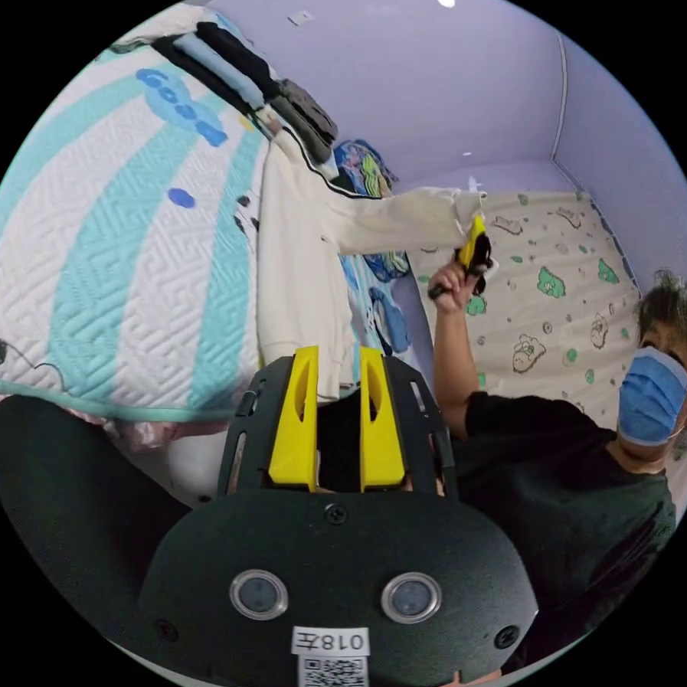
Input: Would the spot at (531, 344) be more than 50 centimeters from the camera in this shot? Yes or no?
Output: yes
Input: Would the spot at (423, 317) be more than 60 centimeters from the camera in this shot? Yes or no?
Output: yes
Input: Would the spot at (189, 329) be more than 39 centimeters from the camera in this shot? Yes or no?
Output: no
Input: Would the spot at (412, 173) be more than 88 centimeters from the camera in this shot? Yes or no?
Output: yes
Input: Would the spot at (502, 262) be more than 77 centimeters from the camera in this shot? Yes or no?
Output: yes
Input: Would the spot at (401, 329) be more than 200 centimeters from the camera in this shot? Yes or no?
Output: no
